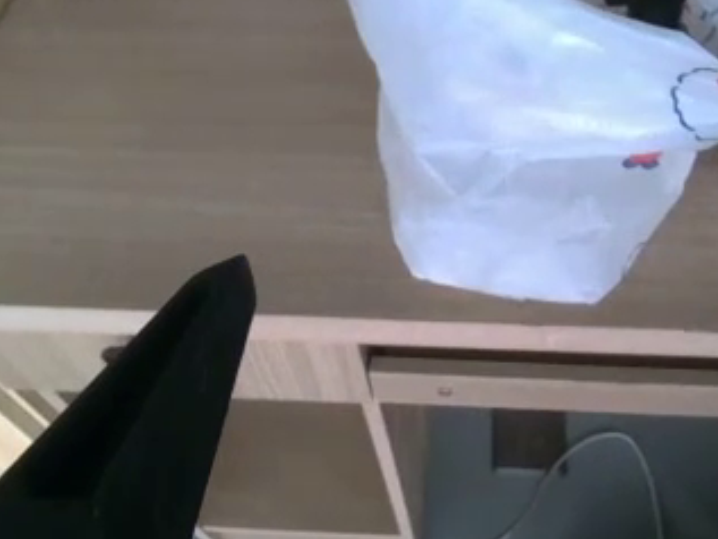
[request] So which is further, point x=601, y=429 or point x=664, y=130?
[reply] point x=601, y=429
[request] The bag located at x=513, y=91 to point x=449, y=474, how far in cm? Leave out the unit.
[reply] 84.8
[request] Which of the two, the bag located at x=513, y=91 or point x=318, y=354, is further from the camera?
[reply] point x=318, y=354
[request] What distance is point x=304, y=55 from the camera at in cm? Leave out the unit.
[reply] 60.1
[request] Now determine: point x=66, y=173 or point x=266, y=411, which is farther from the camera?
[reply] point x=266, y=411
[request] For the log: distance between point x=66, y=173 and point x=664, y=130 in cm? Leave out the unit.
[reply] 39.5
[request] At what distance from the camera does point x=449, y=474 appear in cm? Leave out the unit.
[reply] 109.4
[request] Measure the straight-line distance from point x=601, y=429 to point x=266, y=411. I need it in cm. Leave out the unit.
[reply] 50.2
